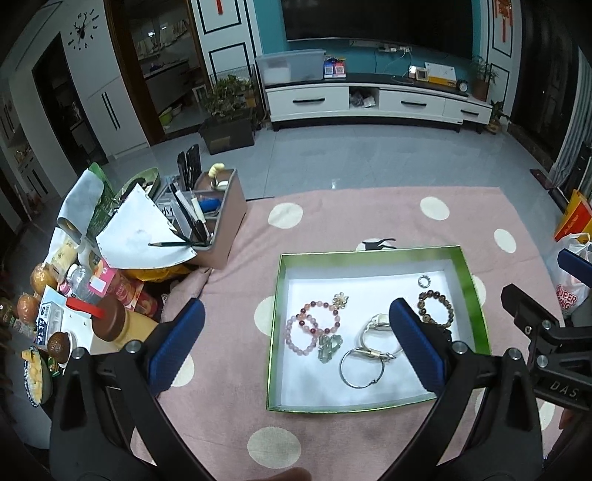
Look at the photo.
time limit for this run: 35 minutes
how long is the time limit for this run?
the time limit is 35 minutes.
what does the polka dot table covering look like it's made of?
fabric
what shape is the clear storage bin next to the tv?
it's a rectangular box shape.
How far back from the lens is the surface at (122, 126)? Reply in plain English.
Estimated at 175.3 centimeters.
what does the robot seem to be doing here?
it seems to be sorting or picking up jewelry on the table.
